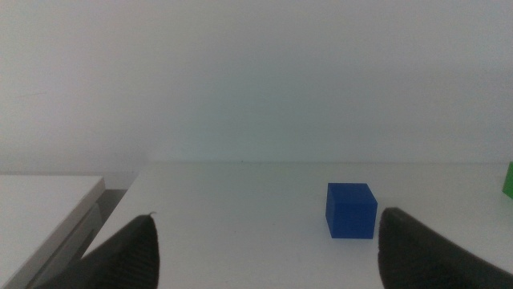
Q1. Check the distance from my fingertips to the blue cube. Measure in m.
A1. 0.337

